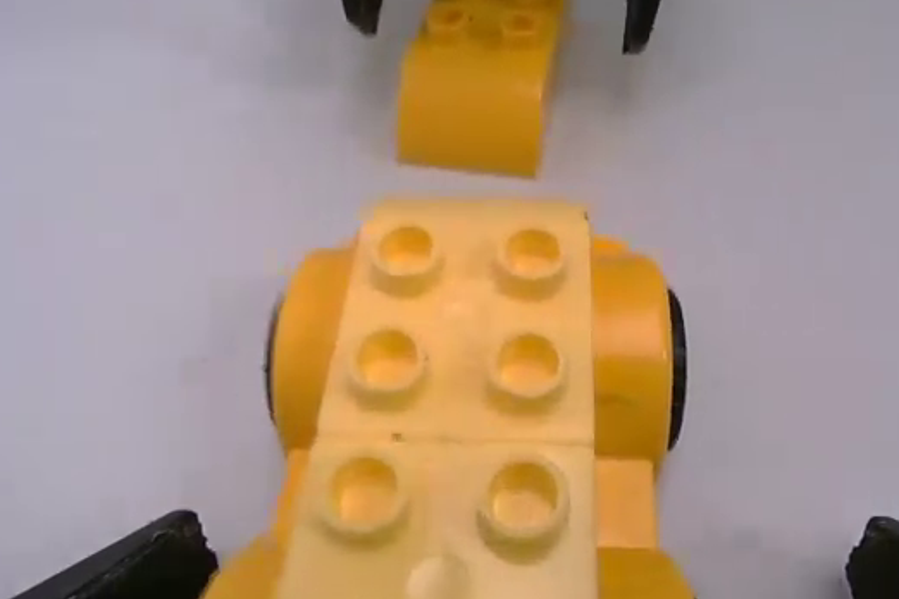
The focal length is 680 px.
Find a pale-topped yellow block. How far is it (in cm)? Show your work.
Position in the image: (436, 596)
Opposite edges: (283, 576), (596, 576)
Size in the image = 596 - 283 = 313 px
Real size ≈ 3.1 cm
Depth = focal length × real size / size in the image = 680 × 3.1 / 313 = 6.7 cm
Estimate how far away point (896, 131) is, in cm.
16.4
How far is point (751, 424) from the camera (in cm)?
11.9
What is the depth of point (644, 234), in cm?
14.4
